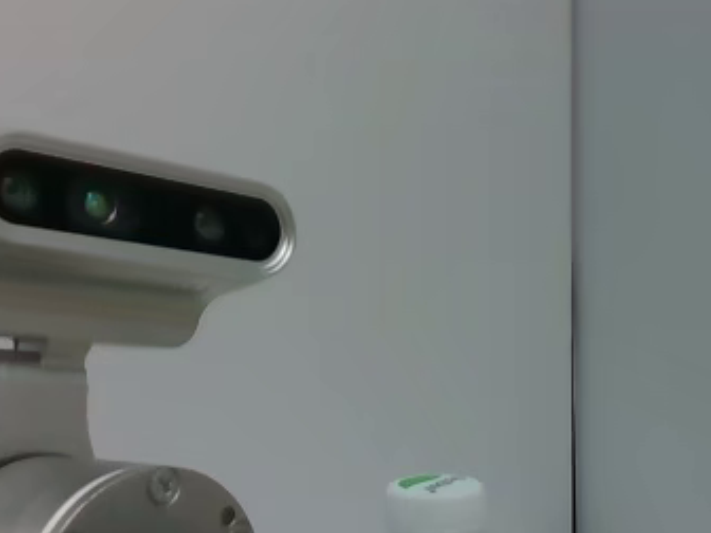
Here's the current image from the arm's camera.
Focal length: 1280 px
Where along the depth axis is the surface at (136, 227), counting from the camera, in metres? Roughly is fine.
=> 0.27 metres
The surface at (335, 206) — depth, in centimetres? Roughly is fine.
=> 83 centimetres
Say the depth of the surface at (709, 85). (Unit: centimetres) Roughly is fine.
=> 74 centimetres
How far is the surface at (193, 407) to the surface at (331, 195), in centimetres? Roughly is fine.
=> 16 centimetres
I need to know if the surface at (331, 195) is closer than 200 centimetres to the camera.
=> yes
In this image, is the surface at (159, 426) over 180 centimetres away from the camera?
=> no
